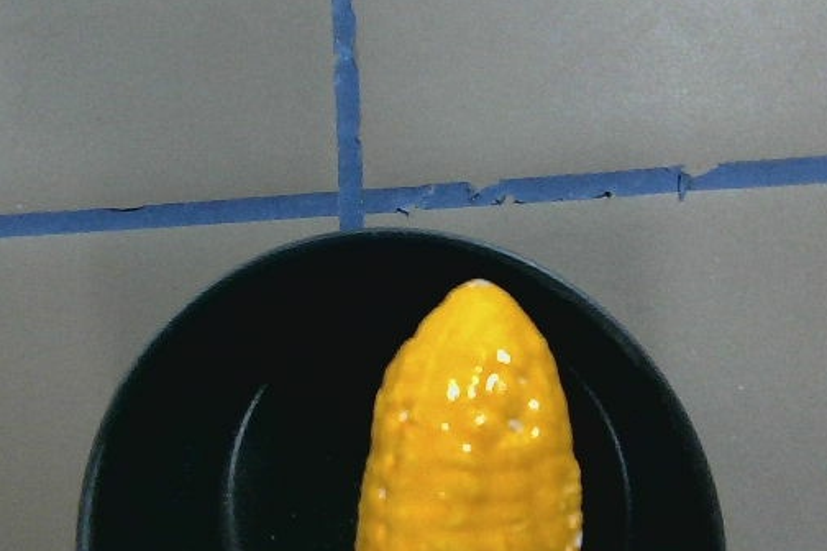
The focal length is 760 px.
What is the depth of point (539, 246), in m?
0.292
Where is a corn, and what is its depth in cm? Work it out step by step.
Location: (470, 500)
Edges: (361, 489), (580, 489)
Size in pixels = 580 - 361 = 219 px
Physical size ≈ 5.3 cm
Depth = focal length · physical size / size in pixels = 760 · 5.3 / 219 = 18.4 cm
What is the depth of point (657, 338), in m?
0.282
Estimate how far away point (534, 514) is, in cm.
17.0
